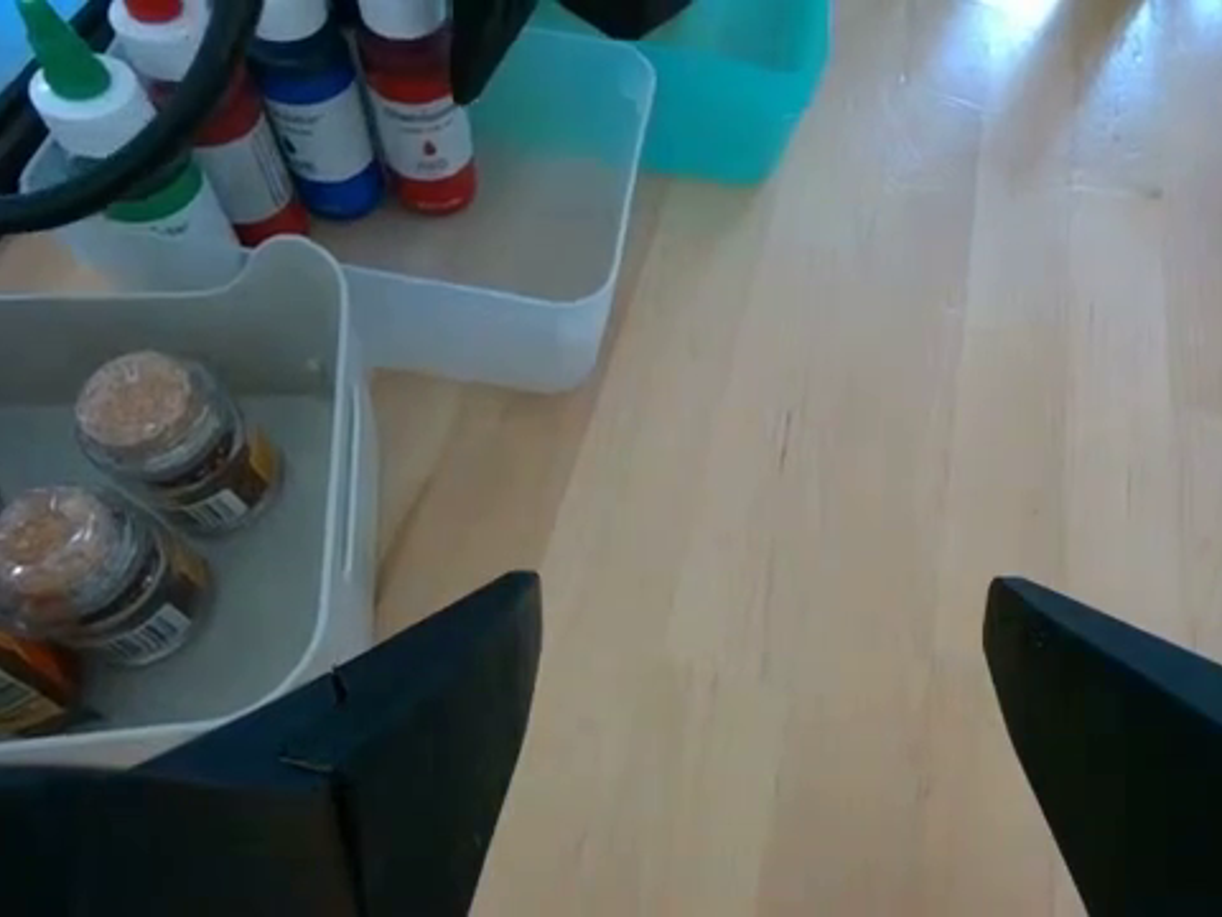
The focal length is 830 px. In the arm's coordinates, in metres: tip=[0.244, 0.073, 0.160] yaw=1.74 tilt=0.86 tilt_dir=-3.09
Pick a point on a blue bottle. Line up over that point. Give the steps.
Blue bottle: at (301, 62)
Spot straight below the gripper: (648, 789)
Offset right in the image ≈ -0.128 m
Offset up in the image ≈ 0.216 m
Image right, in the arm's axes = (cos(yaw), sin(yaw)) = (cos(1.74), sin(1.74)) = (-0.168, 0.986)
Image up, in the arm's axes = (-sin(yaw), cos(yaw)) = (-0.986, -0.168)
Move = offset right * image right + offset up * image up = -0.128 * (-0.168, 0.986) + 0.216 * (-0.986, -0.168) = (-0.191, -0.162) m
New position = tip + move = (0.244, 0.073) + (-0.191, -0.162) = (0.053, -0.089) m
Length of the move = sqrt((-0.191)^2 + (-0.162)^2) = 0.250 m
Lined up before the move (within 0.02 m)? 0.250 >= 0.02, so no
